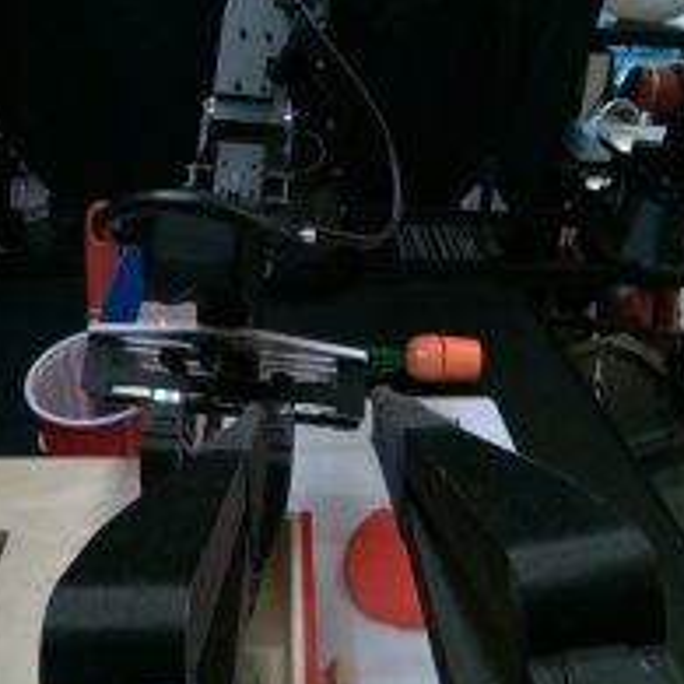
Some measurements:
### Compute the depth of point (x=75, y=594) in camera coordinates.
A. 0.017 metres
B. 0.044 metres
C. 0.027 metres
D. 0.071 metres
D

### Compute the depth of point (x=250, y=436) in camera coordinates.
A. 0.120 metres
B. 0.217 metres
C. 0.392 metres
A

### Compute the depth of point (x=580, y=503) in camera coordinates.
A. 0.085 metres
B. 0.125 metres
A

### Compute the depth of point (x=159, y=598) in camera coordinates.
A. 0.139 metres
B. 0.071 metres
B

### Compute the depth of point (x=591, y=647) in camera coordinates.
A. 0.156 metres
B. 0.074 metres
B

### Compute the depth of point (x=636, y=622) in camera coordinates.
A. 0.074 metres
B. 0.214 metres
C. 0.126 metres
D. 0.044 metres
A

